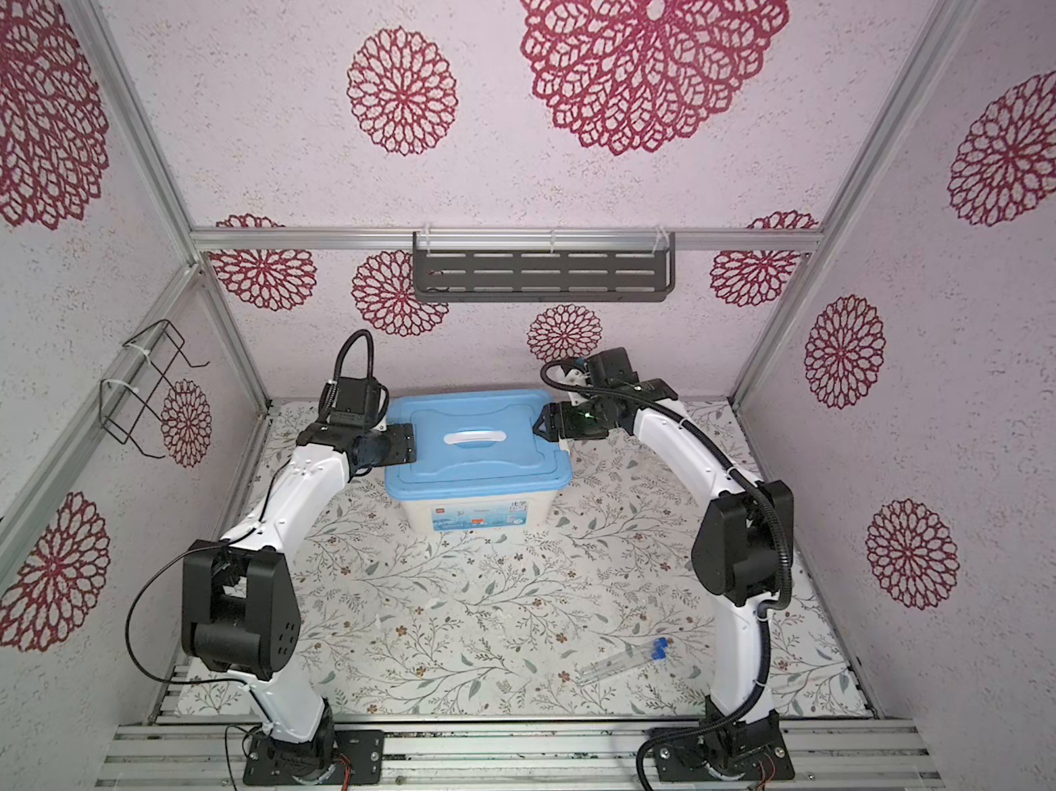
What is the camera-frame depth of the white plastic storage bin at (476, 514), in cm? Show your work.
True size ≈ 27.1 cm
Edges: (405, 519), (548, 508)
Size in pixels = √((548 − 405)² + (519 − 508)²) = 143 px
Focal length ≈ 500 px
Depth = focal length × true size ÷ size in pixels = 500 × 27.1 ÷ 143 = 94.8 cm
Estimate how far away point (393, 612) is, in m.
0.904
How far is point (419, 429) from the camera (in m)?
0.946
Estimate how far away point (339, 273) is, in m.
1.017
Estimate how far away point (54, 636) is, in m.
0.670
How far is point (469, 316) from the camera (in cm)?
111.1
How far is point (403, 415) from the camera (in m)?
0.969
